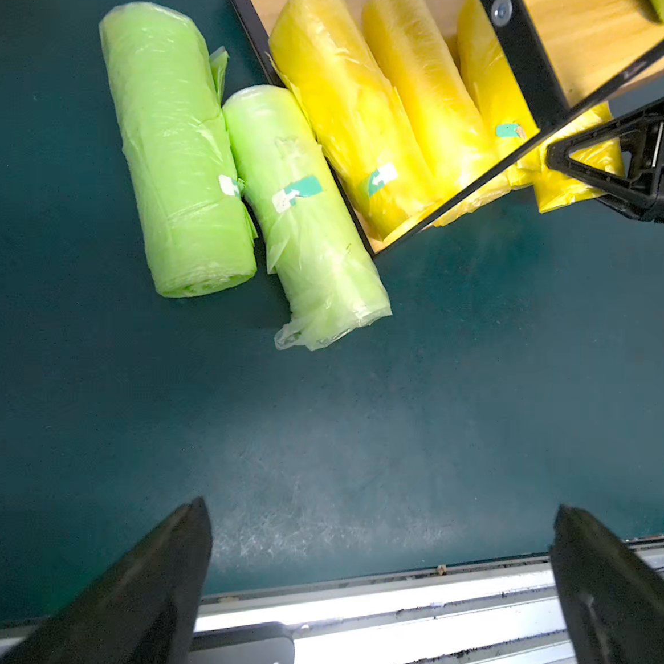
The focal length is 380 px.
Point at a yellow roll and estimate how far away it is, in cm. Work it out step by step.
Position in the image: (326, 64)
Edges: (315, 133), (393, 90)
Apparent size = √((393 − 315)² + (133 − 90)²) = 89 px
Physical size ≈ 5.2 cm
Distance = focal length × physical size ÷ apparent size = 380 × 5.2 ÷ 89 = 22.2 cm
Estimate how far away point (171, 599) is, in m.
0.081
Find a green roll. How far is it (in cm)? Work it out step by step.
Position in the image: (196, 223)
Edges: (126, 157), (227, 136)
Apparent size = √((227 − 126)² + (157 − 136)²) = 103 px
Physical size ≈ 5.0 cm
Distance = focal length × physical size ÷ apparent size = 380 × 5.0 ÷ 103 = 18.4 cm
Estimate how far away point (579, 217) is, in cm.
37.3
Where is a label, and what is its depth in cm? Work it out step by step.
Position in the image: (306, 187)
Edges: (273, 205), (318, 181)
Apparent size = √((318 − 273)² + (205 − 181)²) = 51 px
Physical size ≈ 2.8 cm
Distance = focal length × physical size ÷ apparent size = 380 × 2.8 ÷ 51 = 20.9 cm
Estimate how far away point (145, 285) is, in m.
0.217
